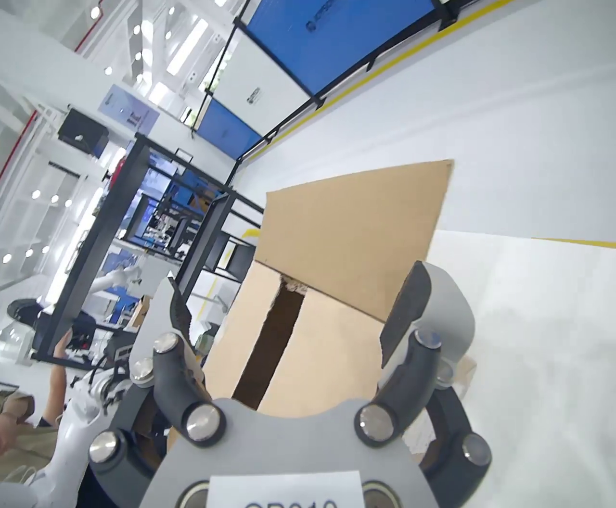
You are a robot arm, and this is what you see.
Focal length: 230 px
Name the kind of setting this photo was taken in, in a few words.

Indoor robotics workshop or lab

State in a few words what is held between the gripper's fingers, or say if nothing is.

Nothing held between the fingers

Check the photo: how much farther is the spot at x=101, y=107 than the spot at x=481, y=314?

~239.3 centimeters.

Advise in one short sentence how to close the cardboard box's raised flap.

Push the raised flap gently inward and down until it lies flat over the other flaps.

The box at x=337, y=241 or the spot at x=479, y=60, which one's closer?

The box at x=337, y=241.

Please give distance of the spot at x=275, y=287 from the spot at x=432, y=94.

~171.7 centimeters.

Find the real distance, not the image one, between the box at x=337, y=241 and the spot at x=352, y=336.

~8.7 centimeters.

